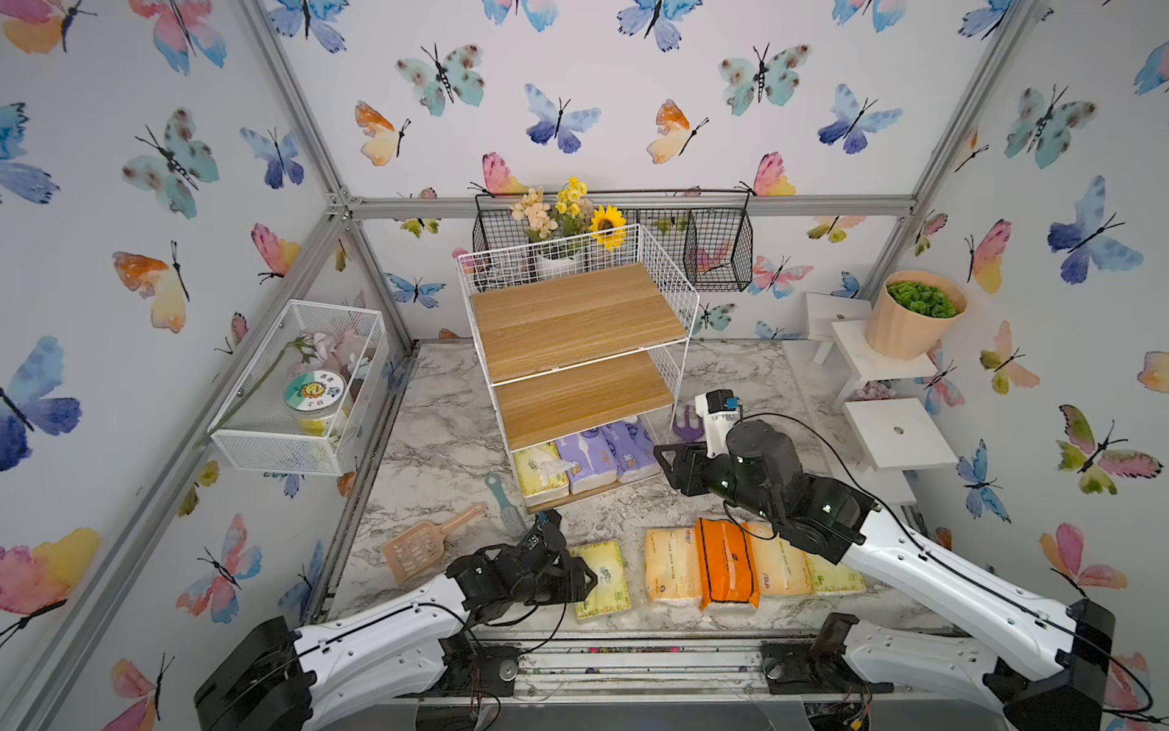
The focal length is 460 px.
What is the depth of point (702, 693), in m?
0.738
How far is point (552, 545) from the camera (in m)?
0.643
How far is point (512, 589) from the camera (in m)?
0.629
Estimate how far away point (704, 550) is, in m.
0.814
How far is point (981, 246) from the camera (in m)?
0.812
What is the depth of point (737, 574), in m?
0.778
